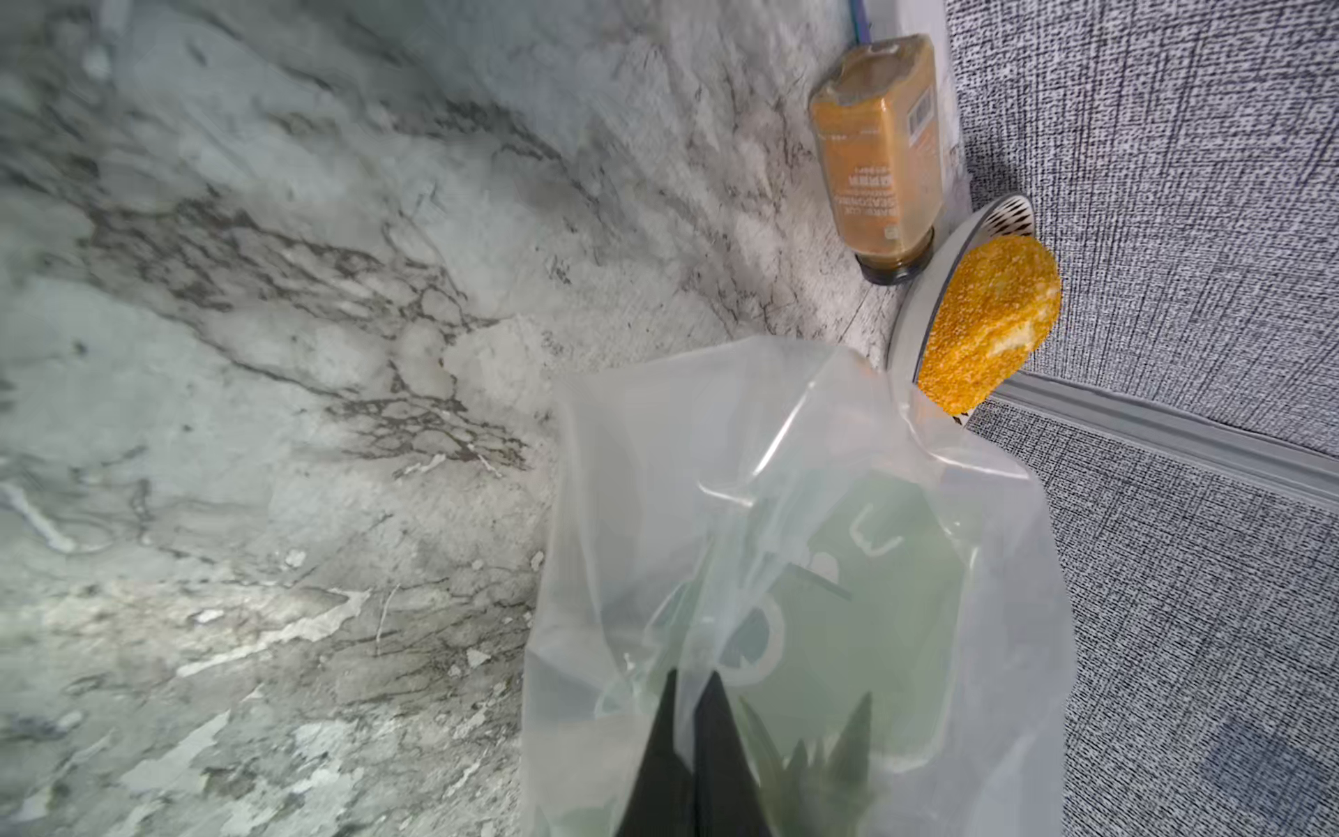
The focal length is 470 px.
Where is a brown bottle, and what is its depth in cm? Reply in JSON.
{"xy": [872, 106], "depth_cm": 20.2}
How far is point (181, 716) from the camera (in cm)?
13.9
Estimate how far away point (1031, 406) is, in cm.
63.9
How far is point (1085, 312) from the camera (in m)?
0.488
